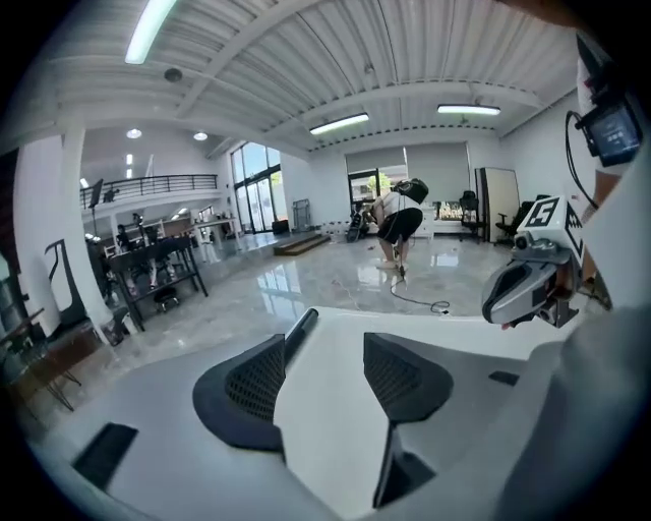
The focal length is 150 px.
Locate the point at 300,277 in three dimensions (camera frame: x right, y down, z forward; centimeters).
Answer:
(-38.9, 25.9, 213.7)

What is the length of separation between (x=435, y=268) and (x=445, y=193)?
309.3 centimetres

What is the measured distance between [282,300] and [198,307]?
1.107 metres

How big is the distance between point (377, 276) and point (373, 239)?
2412 millimetres

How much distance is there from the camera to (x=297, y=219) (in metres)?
5.391

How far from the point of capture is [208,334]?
42.59 inches

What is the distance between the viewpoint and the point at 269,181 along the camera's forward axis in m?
5.141

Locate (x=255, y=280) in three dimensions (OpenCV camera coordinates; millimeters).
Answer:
(-1109, 329, 2218)

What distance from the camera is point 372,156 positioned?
13.053 feet

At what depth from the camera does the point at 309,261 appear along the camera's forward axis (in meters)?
2.836

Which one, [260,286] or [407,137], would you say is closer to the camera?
[260,286]

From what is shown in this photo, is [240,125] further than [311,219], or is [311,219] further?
[311,219]

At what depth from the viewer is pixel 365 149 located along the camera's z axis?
12.677 ft

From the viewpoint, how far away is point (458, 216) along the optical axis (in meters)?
3.476

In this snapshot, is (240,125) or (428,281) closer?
(428,281)

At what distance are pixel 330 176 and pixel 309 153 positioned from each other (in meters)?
1.096

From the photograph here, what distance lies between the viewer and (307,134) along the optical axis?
3303mm
